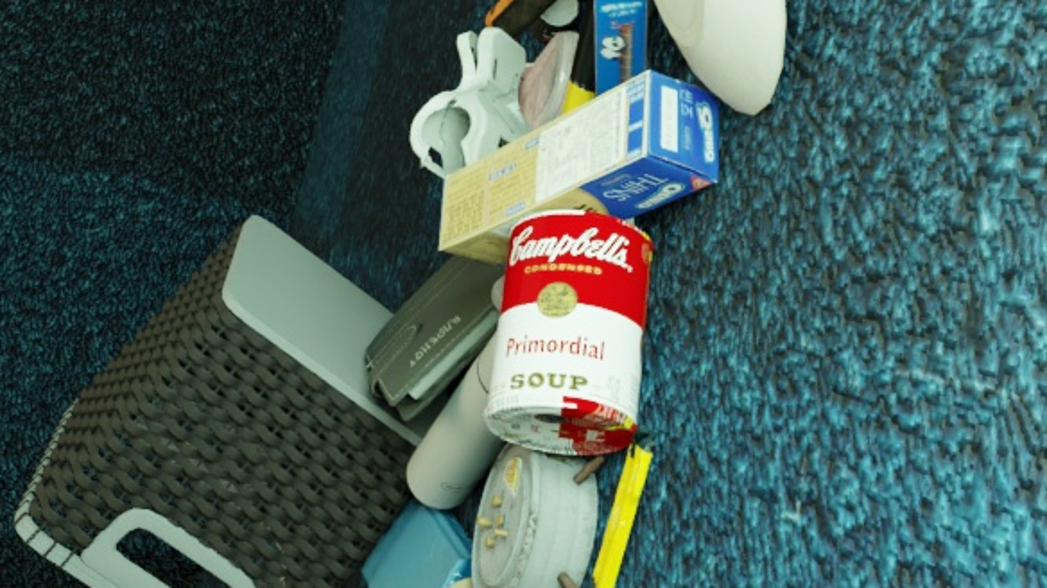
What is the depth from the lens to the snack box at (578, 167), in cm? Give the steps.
Opposite edges: (440, 227), (716, 112)
Actual size parallel to the image plane ≈ 17.7 cm
Size in the image = sqrt((716 - 440)^2 + (227 - 112)^2) = 299 px
Focal length ≈ 1650 px
Distance = focal length * actual size / size in the image = 1650 * 17.7 / 299 = 97.7 cm
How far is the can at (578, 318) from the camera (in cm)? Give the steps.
Opposite edges: (580, 210), (557, 454)
Actual size parallel to the image plane ≈ 14.1 cm
Size in the image = sqrt((580 - 557)^2 + (454 - 210)^2) = 245 px
Distance = focal length * actual size / size in the image = 1650 * 14.1 / 245 = 95.0 cm
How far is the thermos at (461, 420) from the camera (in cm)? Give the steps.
Opposite edges: (500, 344), (407, 484)
Actual size parallel to the image plane ≈ 11.9 cm
Size in the image = sqrt((500 - 407)^2 + (484 - 344)^2) = 168 px
Distance = focal length * actual size / size in the image = 1650 * 11.9 / 168 = 116.9 cm
